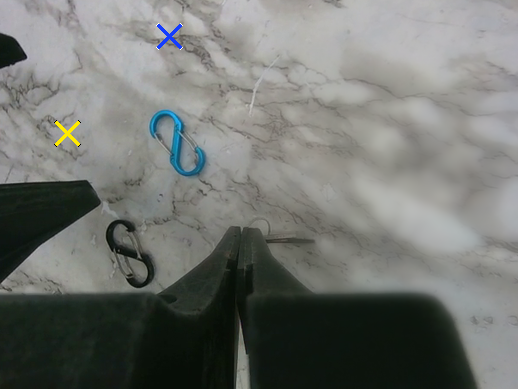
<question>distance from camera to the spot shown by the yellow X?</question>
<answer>Close to 25.5 centimeters.</answer>
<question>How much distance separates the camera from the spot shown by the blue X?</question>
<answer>That's 23.6 centimeters.</answer>
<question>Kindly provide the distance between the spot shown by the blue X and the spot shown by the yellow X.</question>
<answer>Looks like 10.7 centimeters.</answer>
